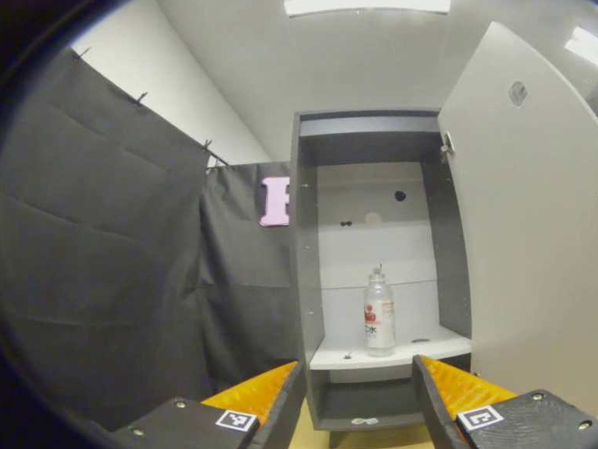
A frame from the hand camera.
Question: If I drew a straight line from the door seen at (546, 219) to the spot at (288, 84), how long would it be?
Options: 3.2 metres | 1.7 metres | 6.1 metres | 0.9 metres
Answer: 3.2 metres

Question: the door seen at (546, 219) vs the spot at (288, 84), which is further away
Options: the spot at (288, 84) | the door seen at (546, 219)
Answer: the spot at (288, 84)

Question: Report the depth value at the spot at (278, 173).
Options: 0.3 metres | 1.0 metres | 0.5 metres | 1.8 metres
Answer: 1.8 metres

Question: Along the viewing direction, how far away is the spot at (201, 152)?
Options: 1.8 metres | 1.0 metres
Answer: 1.8 metres

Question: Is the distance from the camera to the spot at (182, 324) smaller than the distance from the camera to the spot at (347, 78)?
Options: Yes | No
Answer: Yes

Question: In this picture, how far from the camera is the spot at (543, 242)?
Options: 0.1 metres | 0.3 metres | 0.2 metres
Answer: 0.2 metres

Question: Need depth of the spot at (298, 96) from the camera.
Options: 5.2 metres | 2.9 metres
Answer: 2.9 metres

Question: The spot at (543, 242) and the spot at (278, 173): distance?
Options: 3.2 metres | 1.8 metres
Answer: 1.8 metres

